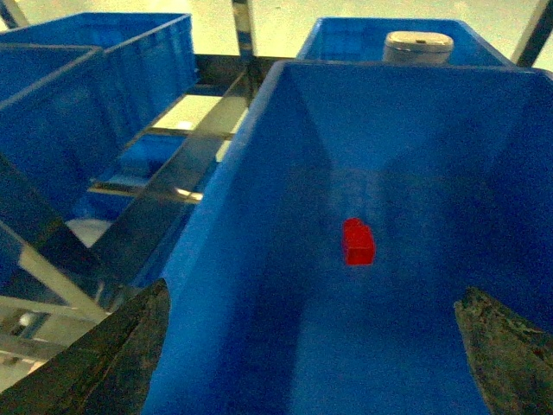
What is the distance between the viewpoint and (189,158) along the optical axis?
0.593 metres

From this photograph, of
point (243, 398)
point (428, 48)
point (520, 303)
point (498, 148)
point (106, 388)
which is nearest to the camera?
point (106, 388)

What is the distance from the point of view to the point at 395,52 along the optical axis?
2.307 feet

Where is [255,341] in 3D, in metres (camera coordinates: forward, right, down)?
(0.356, -0.027, 0.132)

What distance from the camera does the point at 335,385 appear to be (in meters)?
0.322

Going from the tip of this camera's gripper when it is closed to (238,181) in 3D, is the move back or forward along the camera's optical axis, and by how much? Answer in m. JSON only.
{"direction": "forward", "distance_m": 0.189}

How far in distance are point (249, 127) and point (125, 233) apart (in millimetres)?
213

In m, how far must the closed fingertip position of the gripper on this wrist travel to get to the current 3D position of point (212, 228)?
0.150

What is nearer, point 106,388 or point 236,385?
point 106,388

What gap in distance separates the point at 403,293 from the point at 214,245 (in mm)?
250

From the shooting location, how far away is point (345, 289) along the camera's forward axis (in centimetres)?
40.1

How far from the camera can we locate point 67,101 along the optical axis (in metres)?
0.477

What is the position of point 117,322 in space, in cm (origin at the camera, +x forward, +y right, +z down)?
(7.7, -3.7, 2.4)

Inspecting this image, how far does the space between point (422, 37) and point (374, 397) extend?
0.687m

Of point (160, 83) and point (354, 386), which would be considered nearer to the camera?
point (354, 386)

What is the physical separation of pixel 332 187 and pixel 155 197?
0.262 metres

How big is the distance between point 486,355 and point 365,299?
0.312 m

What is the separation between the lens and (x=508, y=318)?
82 millimetres

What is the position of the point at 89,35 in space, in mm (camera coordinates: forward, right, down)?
(935, -524, -491)

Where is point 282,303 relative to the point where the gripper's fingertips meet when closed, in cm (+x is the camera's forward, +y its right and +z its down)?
(28.9, -0.8, 7.7)

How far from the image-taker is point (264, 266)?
42.6cm

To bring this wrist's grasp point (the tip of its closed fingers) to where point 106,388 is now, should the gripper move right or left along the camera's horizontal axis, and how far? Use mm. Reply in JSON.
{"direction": "left", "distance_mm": 44}

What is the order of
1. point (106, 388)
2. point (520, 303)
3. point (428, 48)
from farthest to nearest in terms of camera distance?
point (428, 48) → point (520, 303) → point (106, 388)

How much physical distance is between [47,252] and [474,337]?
334 millimetres

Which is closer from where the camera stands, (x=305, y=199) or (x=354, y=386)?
(x=354, y=386)

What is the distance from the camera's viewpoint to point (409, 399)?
309 mm

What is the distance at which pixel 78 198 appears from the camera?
1.724ft
